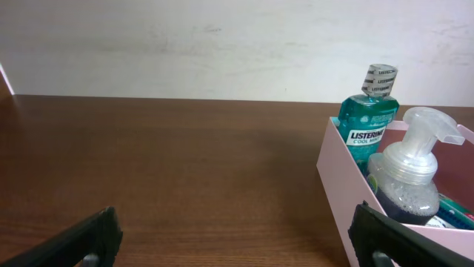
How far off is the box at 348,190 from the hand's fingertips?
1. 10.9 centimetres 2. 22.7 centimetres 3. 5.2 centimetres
2.
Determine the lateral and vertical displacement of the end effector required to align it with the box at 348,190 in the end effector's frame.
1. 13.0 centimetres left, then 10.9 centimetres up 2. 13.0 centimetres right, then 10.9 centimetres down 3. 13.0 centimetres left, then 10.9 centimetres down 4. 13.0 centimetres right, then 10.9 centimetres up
2.
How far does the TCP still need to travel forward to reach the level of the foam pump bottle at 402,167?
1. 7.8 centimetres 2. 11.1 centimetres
2.
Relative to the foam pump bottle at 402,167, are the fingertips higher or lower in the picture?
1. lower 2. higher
1.
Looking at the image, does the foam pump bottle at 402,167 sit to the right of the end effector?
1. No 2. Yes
2.
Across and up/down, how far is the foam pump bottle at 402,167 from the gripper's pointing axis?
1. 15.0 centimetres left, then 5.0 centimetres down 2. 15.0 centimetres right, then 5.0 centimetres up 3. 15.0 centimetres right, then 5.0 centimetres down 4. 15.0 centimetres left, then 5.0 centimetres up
3.
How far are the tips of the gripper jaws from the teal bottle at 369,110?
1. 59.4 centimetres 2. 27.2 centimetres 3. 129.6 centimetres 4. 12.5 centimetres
2.
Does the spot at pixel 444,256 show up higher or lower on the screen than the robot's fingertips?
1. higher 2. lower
2.
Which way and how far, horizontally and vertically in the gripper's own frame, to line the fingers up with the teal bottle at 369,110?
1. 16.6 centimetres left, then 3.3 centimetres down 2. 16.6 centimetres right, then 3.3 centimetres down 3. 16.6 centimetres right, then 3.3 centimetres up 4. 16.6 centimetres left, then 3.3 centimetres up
2.
